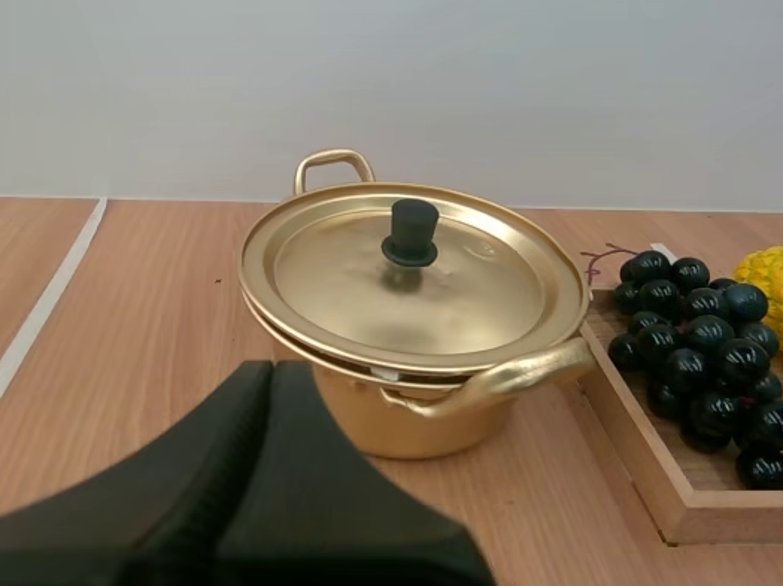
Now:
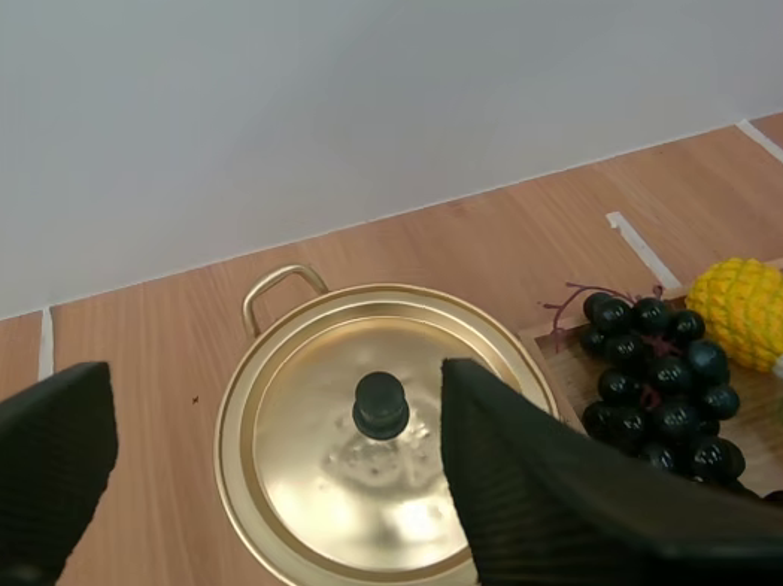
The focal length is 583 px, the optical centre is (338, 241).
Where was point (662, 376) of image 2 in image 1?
[697, 305]
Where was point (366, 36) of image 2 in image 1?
[458, 4]
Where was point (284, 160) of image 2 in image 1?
[359, 107]
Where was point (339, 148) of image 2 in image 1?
[410, 112]
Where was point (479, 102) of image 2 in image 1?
[544, 104]
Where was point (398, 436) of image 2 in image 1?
[424, 267]
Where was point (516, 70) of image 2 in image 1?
[582, 81]
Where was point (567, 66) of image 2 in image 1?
[629, 91]
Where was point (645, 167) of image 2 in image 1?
[693, 222]
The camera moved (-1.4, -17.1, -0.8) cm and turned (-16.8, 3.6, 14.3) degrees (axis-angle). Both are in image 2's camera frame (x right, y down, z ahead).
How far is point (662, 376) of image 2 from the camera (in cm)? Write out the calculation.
Match in image 1: (697, 305)
Lens distortion: small
Without the rotation = (697, 305) rotated by (16.8, -3.6, -14.3) degrees = (642, 48)
Disparity in y = 48 - 376 = -328 px
Pixels from centre = 48 - 241 = -193 px
Depth = (focal length · move down - pixels from centre · move ahead) / disparity = (583 · (-17.1) - (-193) · (-0.8)) / (-328) = (-9969.3 - 154.4) / (-328) = -10123.7 / (-328) = 30.9 cm
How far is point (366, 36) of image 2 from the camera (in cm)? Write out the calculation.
Match in image 1: (458, 4)
Lens distortion: small
Without the rotation = (458, 4) rotated by (16.8, -3.6, -14.3) degrees = (343, -249)
Disparity in y = -249 - 36 = -285 px
Pixels from centre = -249 - 241 = -490 px
Depth = (focal length · move down - pixels from centre · move ahead) / disparity = (583 · (-17.1) - (-490) · (-0.8)) / (-285) = (-9969.3 - 392) / (-285) = -10361.3 / (-285) = 36.4 cm
